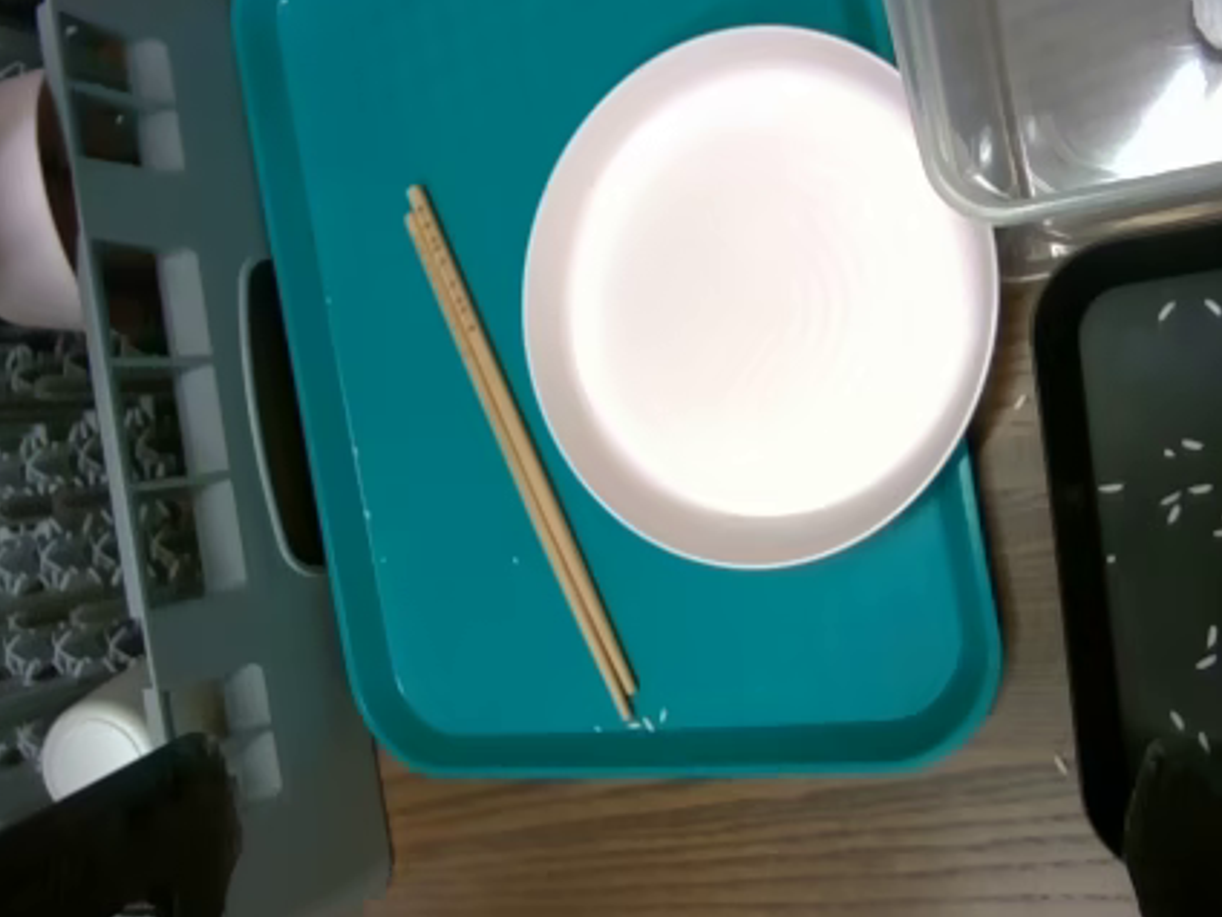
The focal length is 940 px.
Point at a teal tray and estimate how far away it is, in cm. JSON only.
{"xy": [439, 44], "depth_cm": 40.9}
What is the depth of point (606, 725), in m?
0.397
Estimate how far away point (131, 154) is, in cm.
40.2
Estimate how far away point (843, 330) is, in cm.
33.3
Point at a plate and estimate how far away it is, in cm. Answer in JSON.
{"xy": [765, 281], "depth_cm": 34.7}
